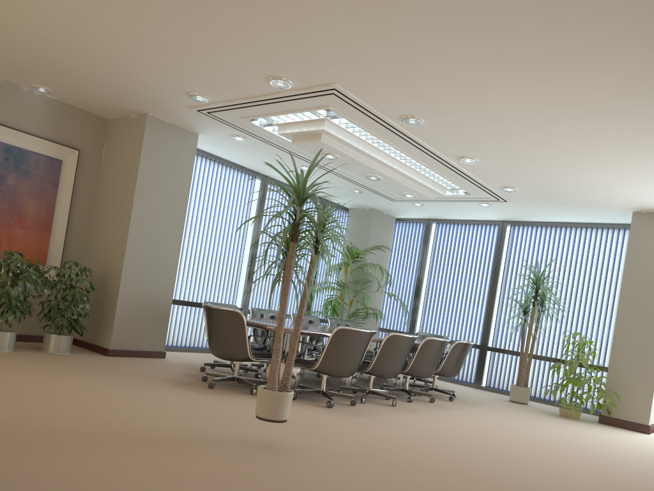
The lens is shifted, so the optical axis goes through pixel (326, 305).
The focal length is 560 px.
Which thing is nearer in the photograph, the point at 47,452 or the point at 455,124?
the point at 47,452

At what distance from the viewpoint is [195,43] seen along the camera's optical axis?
15.6ft

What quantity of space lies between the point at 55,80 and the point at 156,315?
2.97 meters

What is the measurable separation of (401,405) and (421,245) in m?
5.19

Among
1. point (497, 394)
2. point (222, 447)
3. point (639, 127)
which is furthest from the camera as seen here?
point (497, 394)

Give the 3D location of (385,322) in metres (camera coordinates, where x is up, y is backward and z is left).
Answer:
(-0.35, -11.57, -1.20)

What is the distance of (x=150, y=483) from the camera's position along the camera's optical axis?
2837 millimetres

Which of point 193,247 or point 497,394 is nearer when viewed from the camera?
point 193,247

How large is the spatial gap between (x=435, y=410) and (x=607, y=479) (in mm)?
2410

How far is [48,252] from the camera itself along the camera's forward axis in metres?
7.13

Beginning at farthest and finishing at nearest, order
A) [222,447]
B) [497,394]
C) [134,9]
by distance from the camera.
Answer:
[497,394], [134,9], [222,447]

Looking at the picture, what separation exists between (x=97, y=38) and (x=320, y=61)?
6.60 ft

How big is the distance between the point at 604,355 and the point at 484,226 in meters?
3.07

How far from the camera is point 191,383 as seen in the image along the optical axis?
5916mm

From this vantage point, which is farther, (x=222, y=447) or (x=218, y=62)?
(x=218, y=62)

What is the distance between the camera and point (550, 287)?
29.3 ft

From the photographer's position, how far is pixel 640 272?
787 centimetres

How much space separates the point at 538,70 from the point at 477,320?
651 cm

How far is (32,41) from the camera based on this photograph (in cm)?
527

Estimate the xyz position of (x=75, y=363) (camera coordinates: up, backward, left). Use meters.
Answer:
(-0.62, -6.05, 2.70)

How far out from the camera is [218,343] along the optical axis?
584 centimetres

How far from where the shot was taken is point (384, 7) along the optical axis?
3.75 metres

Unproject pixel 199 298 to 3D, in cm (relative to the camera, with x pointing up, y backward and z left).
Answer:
(10, -885, 200)
